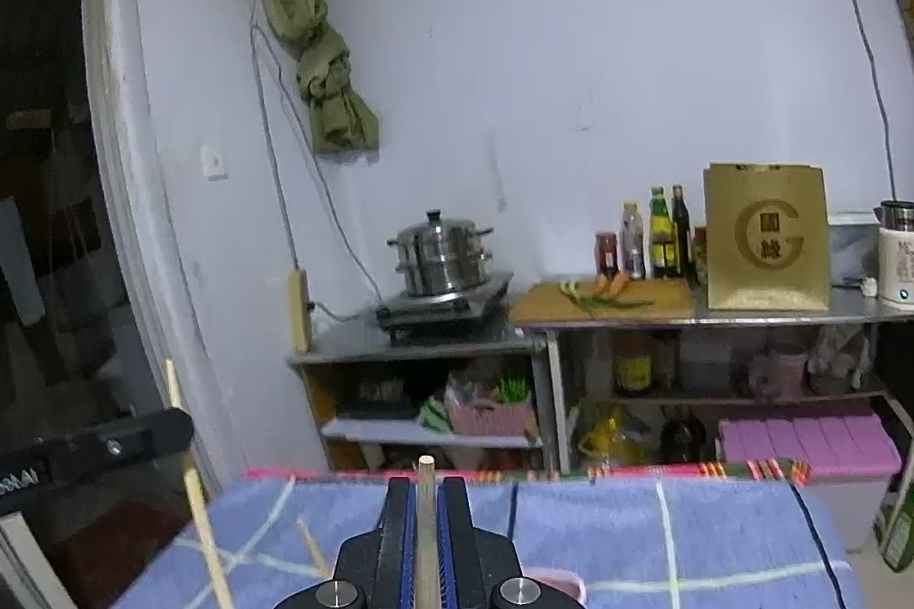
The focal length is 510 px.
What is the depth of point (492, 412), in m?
1.272
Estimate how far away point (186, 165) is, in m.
1.107
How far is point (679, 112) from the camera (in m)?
1.181
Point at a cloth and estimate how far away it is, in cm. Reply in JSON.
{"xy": [343, 124], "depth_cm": 151.3}
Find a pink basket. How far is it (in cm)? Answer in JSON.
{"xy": [485, 417], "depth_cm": 128.5}
